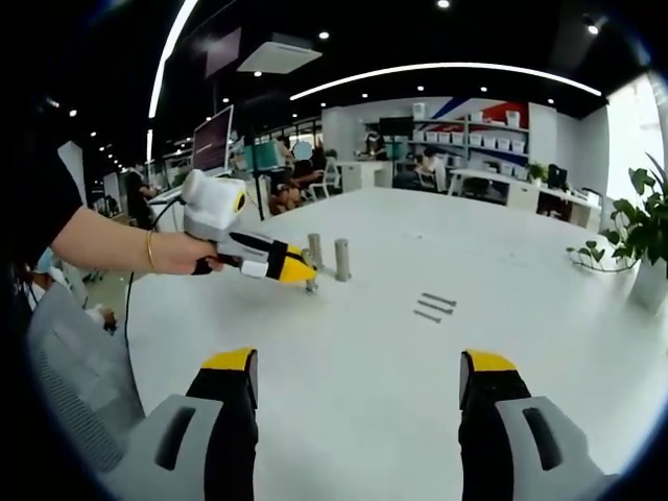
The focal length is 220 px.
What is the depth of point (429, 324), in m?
0.25
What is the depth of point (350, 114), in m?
5.46
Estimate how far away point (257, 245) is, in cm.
27.6
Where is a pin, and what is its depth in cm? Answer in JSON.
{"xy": [341, 259], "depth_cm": 33.5}
